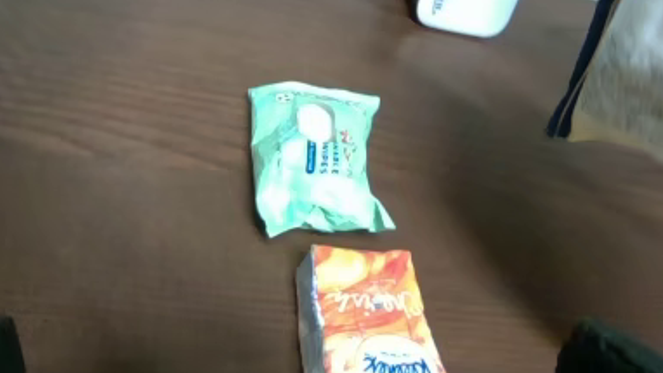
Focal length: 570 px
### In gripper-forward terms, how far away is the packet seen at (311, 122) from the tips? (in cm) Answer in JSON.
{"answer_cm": 22}

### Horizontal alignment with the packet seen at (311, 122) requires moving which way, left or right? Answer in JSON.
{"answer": "right"}

